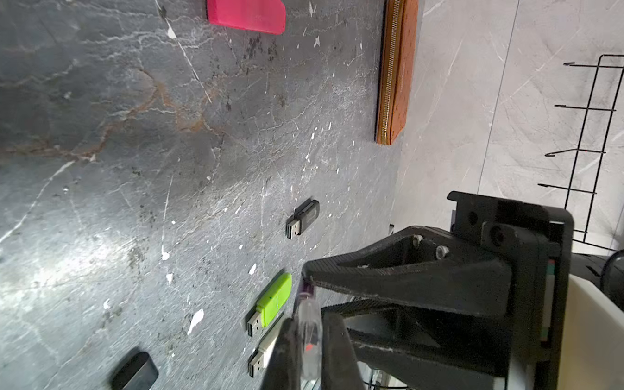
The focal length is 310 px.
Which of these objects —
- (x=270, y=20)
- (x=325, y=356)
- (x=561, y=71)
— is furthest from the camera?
(x=561, y=71)

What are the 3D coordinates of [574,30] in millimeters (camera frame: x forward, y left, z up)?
(576, -511, 301)

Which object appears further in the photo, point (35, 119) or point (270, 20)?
point (270, 20)

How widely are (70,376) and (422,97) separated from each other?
0.761 m

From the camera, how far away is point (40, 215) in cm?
9.9

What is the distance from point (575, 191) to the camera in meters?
0.642

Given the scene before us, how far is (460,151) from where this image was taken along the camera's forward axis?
0.727 m

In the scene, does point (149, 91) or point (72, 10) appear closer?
point (72, 10)

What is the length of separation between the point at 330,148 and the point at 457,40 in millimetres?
550

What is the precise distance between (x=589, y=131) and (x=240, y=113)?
2.415 ft

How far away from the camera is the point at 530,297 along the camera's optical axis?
12.2 centimetres

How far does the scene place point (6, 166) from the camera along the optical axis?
0.289 feet

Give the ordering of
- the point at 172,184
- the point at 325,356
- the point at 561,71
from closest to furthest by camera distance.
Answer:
the point at 325,356
the point at 172,184
the point at 561,71

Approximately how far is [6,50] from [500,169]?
798 mm

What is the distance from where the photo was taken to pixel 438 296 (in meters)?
0.125

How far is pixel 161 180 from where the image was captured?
0.450 ft

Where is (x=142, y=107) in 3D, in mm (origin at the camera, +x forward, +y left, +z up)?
(120, 67, 33)

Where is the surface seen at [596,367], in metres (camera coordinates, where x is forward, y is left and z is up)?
(0.108, -0.094, -0.052)

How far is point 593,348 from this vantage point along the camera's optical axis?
11.0 cm

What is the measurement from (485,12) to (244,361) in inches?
29.57

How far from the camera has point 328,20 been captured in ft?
0.806

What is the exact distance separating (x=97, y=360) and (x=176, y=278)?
41mm

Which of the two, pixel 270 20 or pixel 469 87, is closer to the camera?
pixel 270 20
